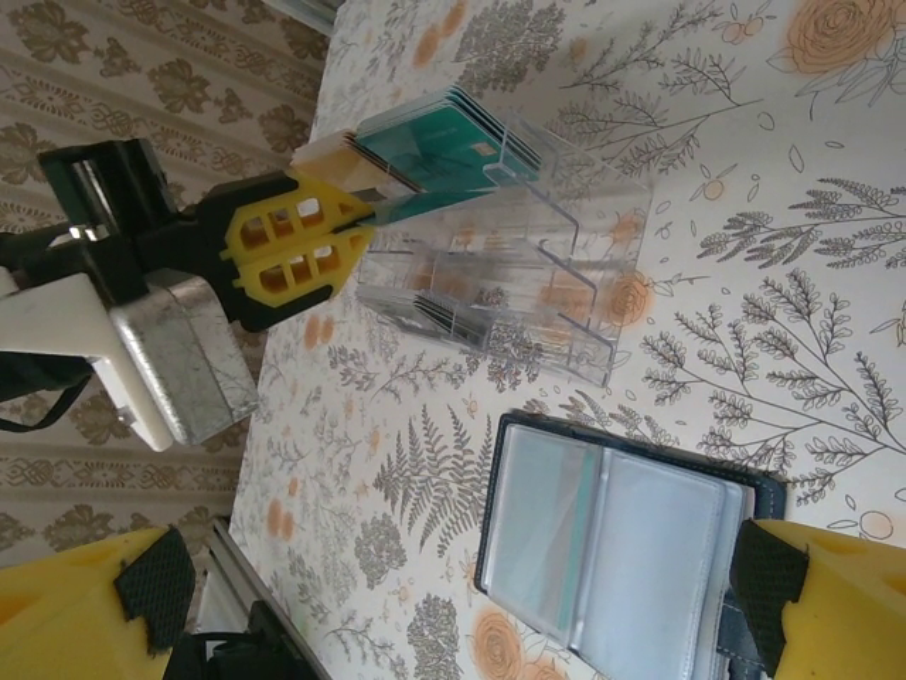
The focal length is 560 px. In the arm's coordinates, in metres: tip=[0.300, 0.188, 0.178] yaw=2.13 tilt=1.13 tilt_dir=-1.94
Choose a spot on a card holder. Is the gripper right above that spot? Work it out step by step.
Card holder: pixel (623, 553)
Going straight down, the gripper lands at: (842, 544)
Error right in the image ≈ -0.084 m
Error up in the image ≈ 0.000 m
Image right, in the arm's axes = (cos(yaw), sin(yaw)) = (cos(2.13), sin(2.13)) = (-0.531, 0.848)
Image up, in the arm's axes = (-sin(yaw), cos(yaw)) = (-0.848, -0.531)
Move = error right × image right + error up × image up = -0.084 × (-0.531, 0.848) + 0.000 × (-0.848, -0.531) = (0.045, -0.071) m
New position = tip + move = (0.300, 0.188) + (0.045, -0.071) = (0.345, 0.117) m
Length of the move = √(0.045² + (-0.071)²) = 0.084 m
Lined up (within 0.02 m)? 0.084 ≥ 0.02, so no
